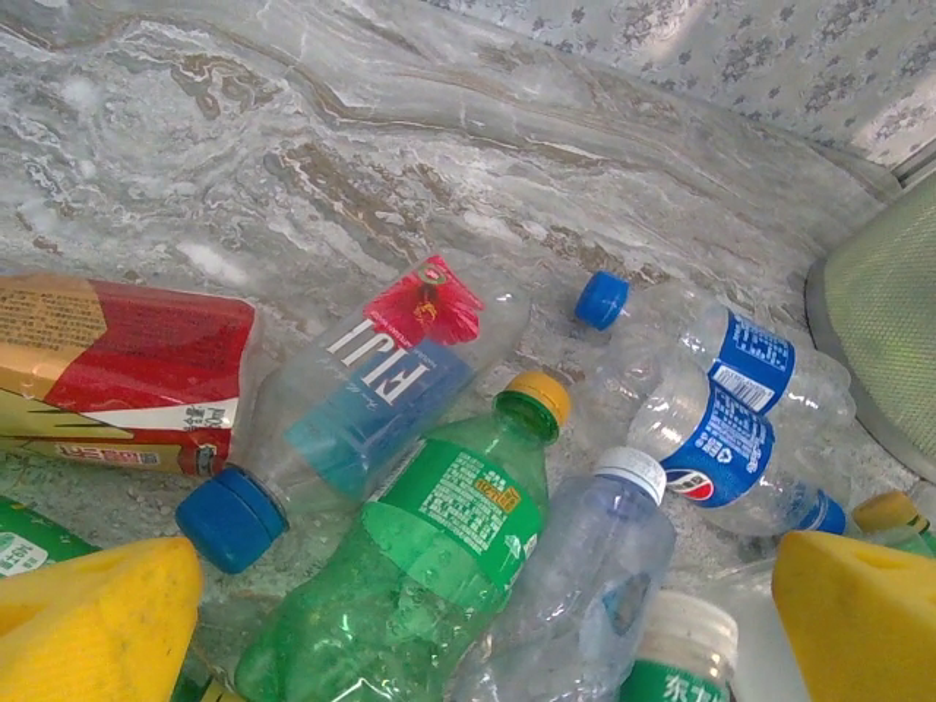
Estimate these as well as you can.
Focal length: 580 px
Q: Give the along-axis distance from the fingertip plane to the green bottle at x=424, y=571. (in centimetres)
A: The green bottle at x=424, y=571 is 6.5 centimetres ahead.
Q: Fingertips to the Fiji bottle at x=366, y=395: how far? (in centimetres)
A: It's 11.8 centimetres.
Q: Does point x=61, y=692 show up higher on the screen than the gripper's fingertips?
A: No.
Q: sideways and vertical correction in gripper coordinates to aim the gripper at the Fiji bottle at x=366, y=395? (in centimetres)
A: The sideways and vertical offset from the gripper's axis to the Fiji bottle at x=366, y=395 is 4.1 centimetres left and 3.0 centimetres down.
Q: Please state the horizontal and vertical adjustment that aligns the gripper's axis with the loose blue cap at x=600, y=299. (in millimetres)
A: The alignment correction needed for the loose blue cap at x=600, y=299 in the end effector's frame is 62 millimetres right and 34 millimetres down.
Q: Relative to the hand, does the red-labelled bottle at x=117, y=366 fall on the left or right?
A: Confirmed: left.
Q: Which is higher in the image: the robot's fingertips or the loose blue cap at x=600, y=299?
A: In the image, the loose blue cap at x=600, y=299 appears higher than the robot's fingertips.
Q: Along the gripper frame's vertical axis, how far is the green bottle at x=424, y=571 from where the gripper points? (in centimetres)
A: In gripper coordinates, the vertical correction needed to align with the green bottle at x=424, y=571 is 7.0 centimetres down.
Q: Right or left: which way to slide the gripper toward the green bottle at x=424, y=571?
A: Going by the photo, left.
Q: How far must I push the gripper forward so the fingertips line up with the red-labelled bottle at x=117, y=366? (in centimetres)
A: 8.3 centimetres or so.
